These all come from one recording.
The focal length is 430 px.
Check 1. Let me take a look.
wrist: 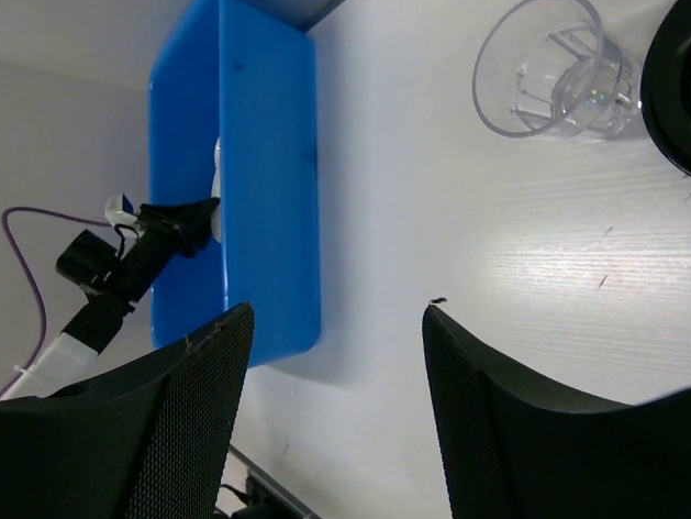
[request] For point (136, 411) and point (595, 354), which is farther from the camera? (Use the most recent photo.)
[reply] point (595, 354)
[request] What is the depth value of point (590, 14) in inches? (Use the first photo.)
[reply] 9.3 in
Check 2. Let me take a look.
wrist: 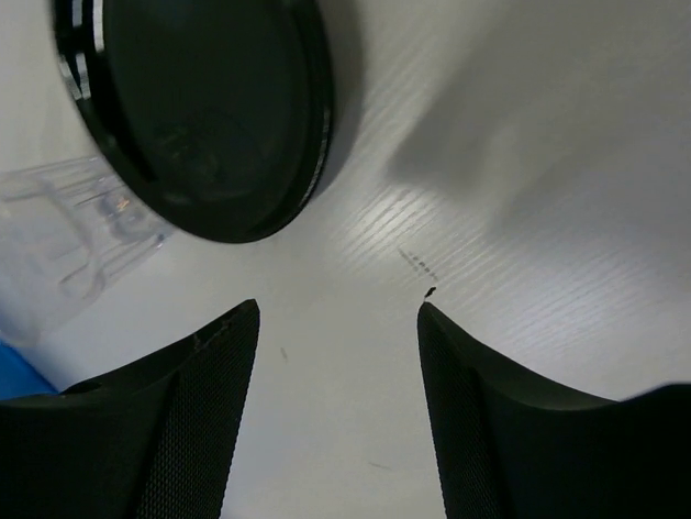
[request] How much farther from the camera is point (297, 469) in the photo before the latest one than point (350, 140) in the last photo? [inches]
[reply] 19.1 in
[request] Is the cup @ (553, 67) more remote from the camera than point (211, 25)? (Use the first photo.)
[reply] nope
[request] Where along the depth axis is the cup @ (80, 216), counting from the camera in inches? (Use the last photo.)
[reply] 10.8 in
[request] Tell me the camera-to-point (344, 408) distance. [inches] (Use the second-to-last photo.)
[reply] 21.9 in
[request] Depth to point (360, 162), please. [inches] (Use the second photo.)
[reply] 7.0 in
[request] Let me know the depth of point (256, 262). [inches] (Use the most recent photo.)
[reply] 9.3 in
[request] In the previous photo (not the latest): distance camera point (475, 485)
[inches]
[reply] 3.2 in
